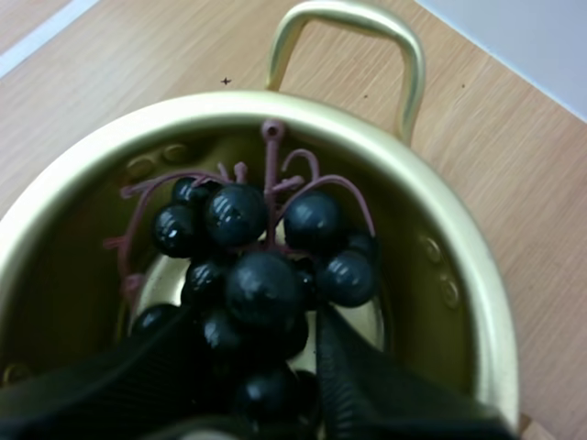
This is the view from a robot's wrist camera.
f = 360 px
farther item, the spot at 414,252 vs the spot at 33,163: The spot at 33,163
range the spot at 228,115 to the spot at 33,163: 14.4 centimeters
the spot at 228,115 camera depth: 11.7 centimeters
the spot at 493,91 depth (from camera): 19.8 centimeters
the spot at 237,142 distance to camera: 12.5 centimeters
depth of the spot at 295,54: 20.7 centimeters
